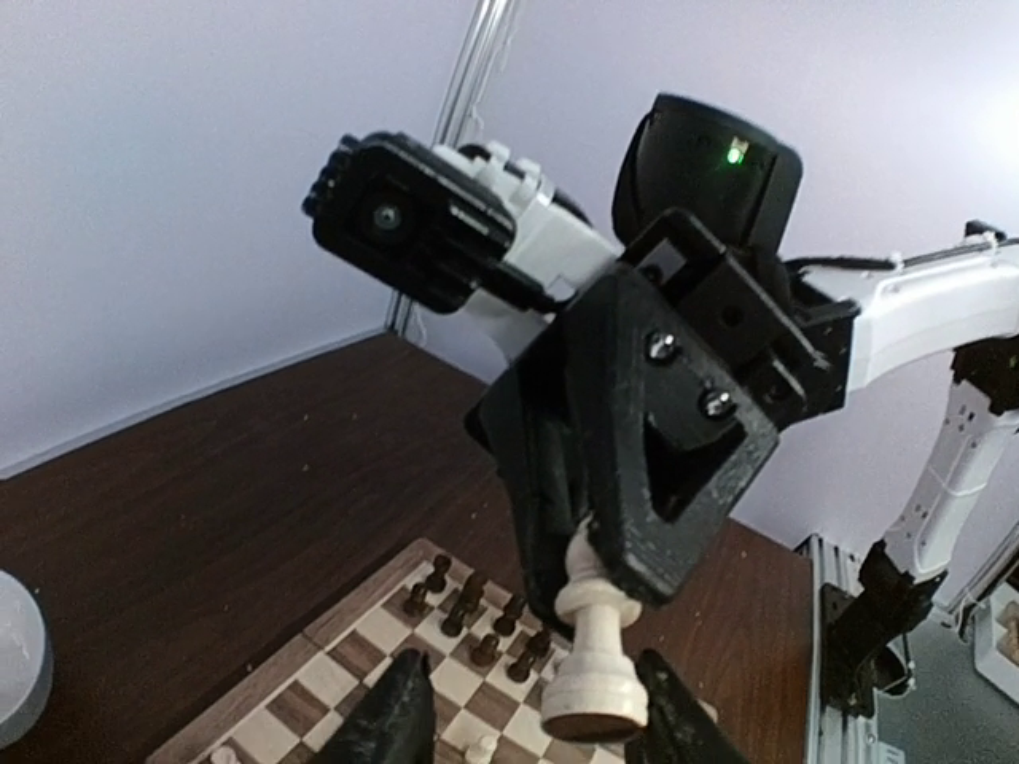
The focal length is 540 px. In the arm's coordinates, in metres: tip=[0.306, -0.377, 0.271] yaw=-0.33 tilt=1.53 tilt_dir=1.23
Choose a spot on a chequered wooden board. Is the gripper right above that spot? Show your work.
Chequered wooden board: pixel (303, 704)
Going straight down, the gripper lands at: (530, 675)
Offset right in the picture ≈ -0.075 m
Offset up in the picture ≈ 0.098 m, ignoring height (the point only appears below the landing spot because of the viewpoint)
Picture right, in the arm's axes = (cos(yaw), sin(yaw)) = (cos(-0.33), sin(-0.33)) = (0.946, -0.324)
Picture up, in the arm's axes = (-sin(yaw), cos(yaw)) = (0.324, 0.946)
Move = offset right * picture right + offset up * picture up = -0.075 * (0.946, -0.324) + 0.098 * (0.324, 0.946) = (-0.039, 0.117) m
Target = tip + move = (0.306, -0.377) + (-0.039, 0.117) = (0.267, -0.260) m
Length of the move = sqrt((-0.039)^2 + 0.117^2) = 0.123 m
Lined up (within 0.02 m)? 0.123 >= 0.02, so no
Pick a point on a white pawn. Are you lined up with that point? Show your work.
White pawn: pixel (596, 696)
Going straight down, the gripper lands at: (530, 675)
Offset right in the picture ≈ 0.003 m
Offset up in the picture ≈ -0.018 m
Picture right, in the arm's axes = (cos(yaw), sin(yaw)) = (cos(-0.33), sin(-0.33)) = (0.946, -0.324)
Picture up, in the arm's axes = (-sin(yaw), cos(yaw)) = (0.324, 0.946)
Move = offset right * picture right + offset up * picture up = 0.003 * (0.946, -0.324) + (-0.018) * (0.324, 0.946) = (-0.003, -0.018) m
Target = tip + move = (0.306, -0.377) + (-0.003, -0.018) = (0.303, -0.395) m
Length of the move = sqrt((-0.003)^2 + (-0.018)^2) = 0.018 m
Lined up (within 0.02 m)? 0.018 < 0.02, so yes
